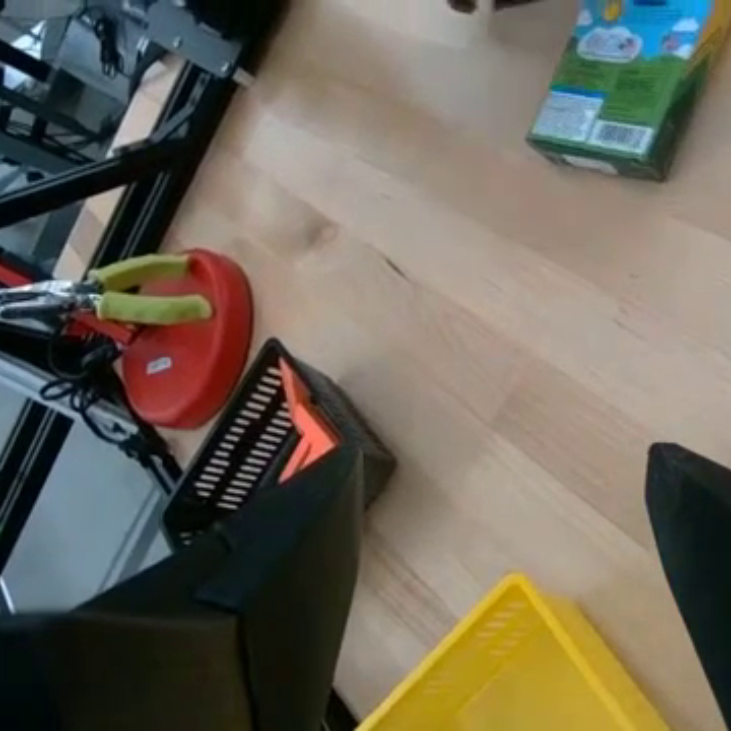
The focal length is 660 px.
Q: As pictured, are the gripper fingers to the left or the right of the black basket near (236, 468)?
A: right
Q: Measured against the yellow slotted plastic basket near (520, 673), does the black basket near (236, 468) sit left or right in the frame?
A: left
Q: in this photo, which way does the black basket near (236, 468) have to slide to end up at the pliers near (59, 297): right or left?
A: left
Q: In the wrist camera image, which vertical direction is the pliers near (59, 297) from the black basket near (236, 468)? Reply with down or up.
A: up
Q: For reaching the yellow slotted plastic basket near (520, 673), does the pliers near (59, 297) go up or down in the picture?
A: down
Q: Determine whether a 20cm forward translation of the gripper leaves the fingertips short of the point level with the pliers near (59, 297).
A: yep
